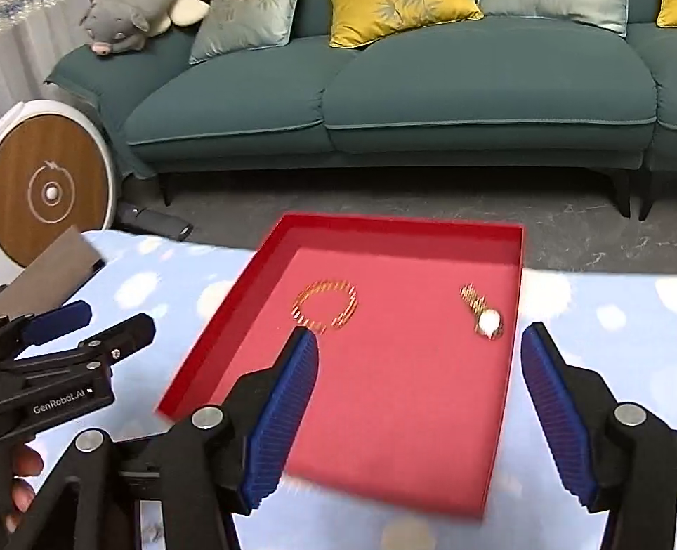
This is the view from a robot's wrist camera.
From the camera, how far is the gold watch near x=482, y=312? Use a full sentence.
The gold watch near x=482, y=312 appears at a camera distance of 336 millimeters.
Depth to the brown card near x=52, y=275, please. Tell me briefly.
The brown card near x=52, y=275 sits 540 millimeters from the camera.
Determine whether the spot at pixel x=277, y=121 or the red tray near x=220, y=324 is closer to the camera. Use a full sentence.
The spot at pixel x=277, y=121 and the red tray near x=220, y=324 differ in depth, and the closer of them is the red tray near x=220, y=324.
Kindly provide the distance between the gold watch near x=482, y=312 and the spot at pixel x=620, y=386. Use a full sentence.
Between the gold watch near x=482, y=312 and the spot at pixel x=620, y=386, the distance is 127 millimeters.
